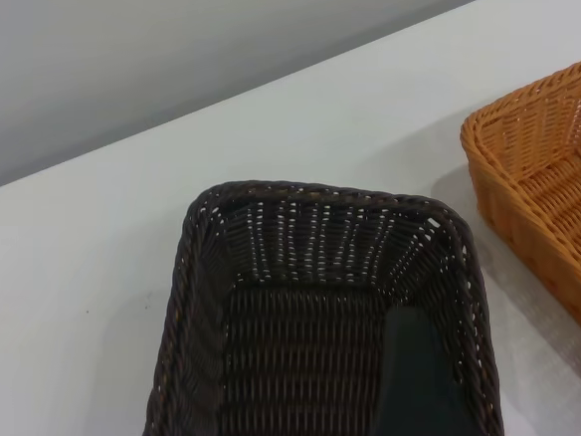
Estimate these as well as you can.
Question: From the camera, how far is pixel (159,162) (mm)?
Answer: Along the camera's viewing axis, pixel (159,162) is 601 millimeters out.

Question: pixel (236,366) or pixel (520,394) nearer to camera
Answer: Checking pixel (236,366) against pixel (520,394), the one with less depth is pixel (236,366).

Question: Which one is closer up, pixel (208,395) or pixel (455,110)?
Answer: Depth-wise, of pixel (208,395) and pixel (455,110), the nearer is pixel (208,395).

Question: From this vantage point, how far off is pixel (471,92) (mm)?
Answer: In camera coordinates, pixel (471,92) has a depth of 670 millimeters.

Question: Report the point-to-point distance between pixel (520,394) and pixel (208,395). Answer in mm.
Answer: Taking depth into account, pixel (520,394) and pixel (208,395) are 431 millimeters apart.

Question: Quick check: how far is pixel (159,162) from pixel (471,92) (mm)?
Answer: The segment joining pixel (159,162) and pixel (471,92) has a length of 344 millimeters.

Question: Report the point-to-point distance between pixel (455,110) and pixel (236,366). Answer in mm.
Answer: The Euclidean distance from pixel (455,110) to pixel (236,366) measures 592 millimeters.

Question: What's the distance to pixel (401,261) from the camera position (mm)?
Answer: Relative to the camera, pixel (401,261) sits at a depth of 482 millimeters.

